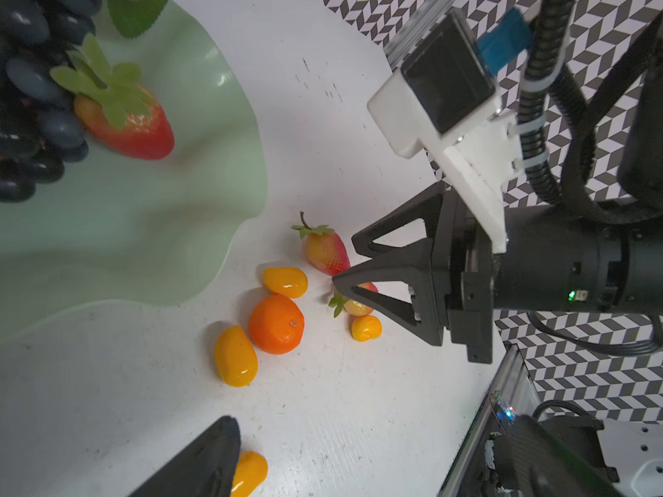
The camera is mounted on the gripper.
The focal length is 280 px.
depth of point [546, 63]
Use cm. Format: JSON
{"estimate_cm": 9.3}
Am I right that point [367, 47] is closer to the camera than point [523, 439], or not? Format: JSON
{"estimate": false}
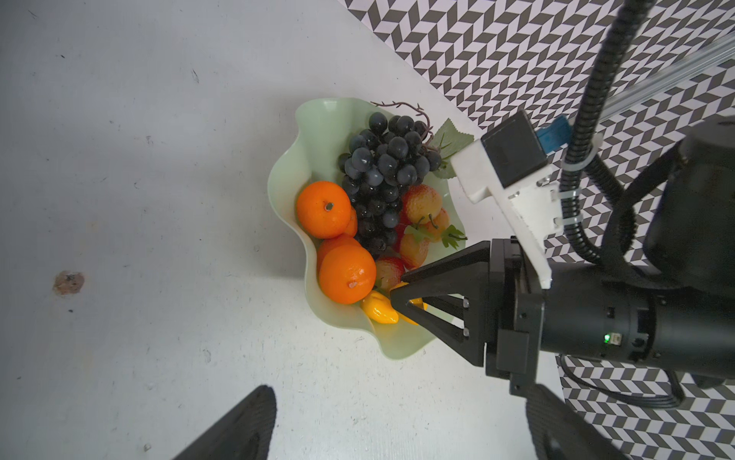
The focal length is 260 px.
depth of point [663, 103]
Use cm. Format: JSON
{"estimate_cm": 58.1}
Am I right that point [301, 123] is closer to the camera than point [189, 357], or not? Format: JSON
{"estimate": false}
